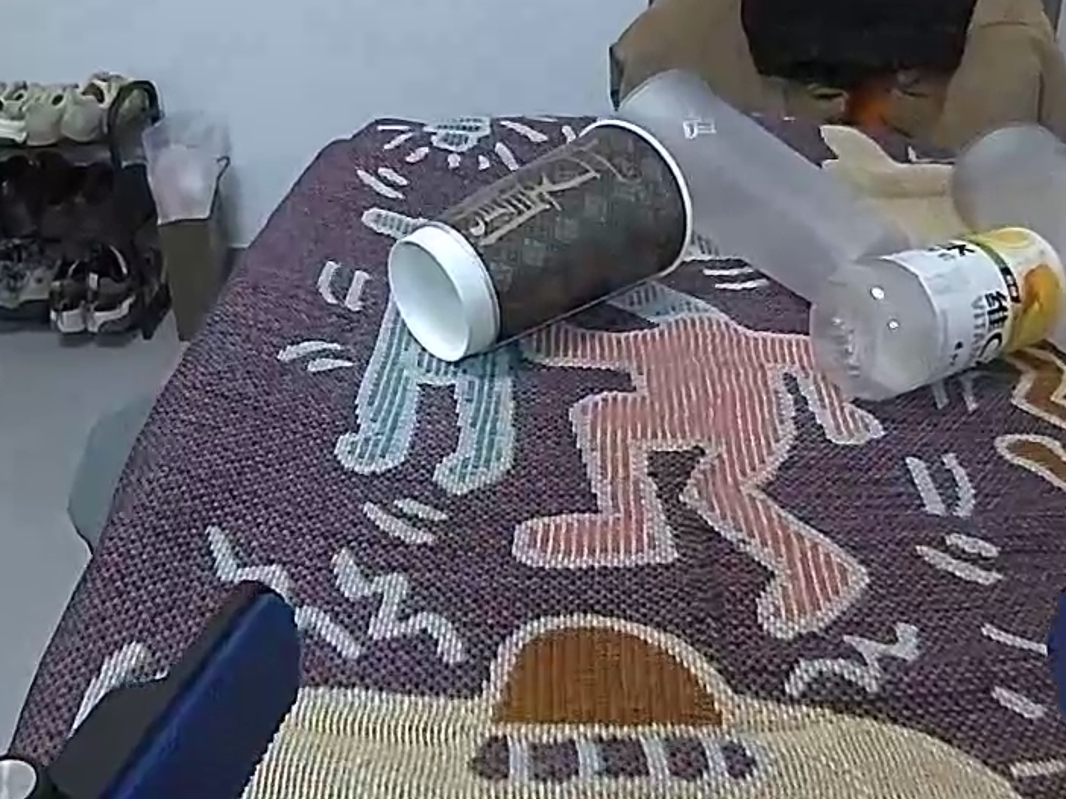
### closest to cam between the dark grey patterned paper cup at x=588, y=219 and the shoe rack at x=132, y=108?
The dark grey patterned paper cup.

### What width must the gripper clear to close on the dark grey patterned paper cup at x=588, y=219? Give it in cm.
7.0 cm.

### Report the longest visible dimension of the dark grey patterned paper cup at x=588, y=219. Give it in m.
0.151 m.

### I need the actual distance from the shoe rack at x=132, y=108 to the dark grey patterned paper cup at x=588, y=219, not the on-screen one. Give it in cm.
159.6 cm.

